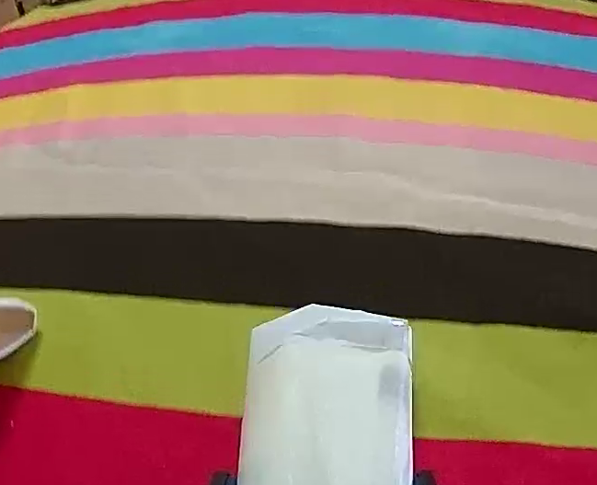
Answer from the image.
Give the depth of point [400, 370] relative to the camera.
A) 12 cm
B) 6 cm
A) 12 cm
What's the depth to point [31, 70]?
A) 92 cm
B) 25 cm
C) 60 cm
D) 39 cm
D) 39 cm
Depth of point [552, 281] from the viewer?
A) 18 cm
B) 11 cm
A) 18 cm
